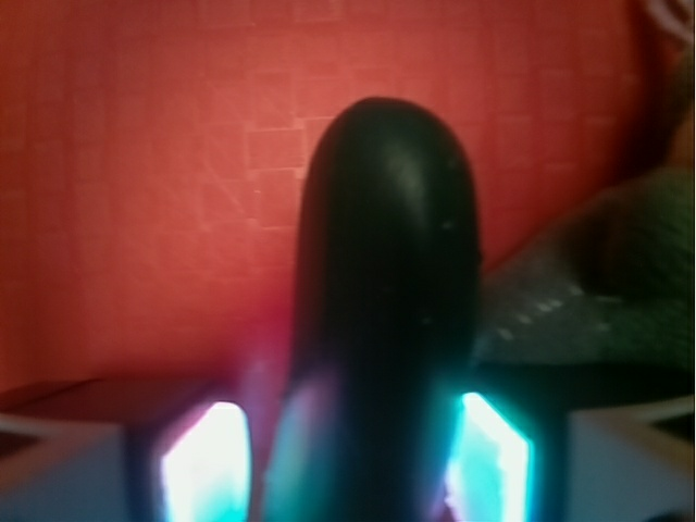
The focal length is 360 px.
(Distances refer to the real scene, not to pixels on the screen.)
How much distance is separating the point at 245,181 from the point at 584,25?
0.269ft

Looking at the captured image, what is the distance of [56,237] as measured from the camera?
74 mm

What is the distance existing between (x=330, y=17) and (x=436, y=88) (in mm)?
26

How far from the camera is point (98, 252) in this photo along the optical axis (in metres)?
0.074

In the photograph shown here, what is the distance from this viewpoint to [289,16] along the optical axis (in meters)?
0.071

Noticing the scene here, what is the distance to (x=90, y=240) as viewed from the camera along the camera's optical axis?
0.242 ft

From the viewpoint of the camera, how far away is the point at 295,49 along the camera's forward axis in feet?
0.236

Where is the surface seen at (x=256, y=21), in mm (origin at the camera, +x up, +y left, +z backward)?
(51, 15, -71)

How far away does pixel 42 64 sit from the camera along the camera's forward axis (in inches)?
2.77

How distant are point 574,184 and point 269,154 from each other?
0.214 feet

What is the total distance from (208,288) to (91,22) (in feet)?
0.206

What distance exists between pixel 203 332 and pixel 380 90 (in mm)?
62

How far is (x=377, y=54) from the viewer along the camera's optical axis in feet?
0.237

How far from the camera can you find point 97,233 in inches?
2.91

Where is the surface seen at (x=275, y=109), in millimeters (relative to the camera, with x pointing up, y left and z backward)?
(32, 11, -73)

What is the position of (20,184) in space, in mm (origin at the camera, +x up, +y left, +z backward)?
(18, 68, -72)

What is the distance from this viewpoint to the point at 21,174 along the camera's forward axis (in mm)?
72
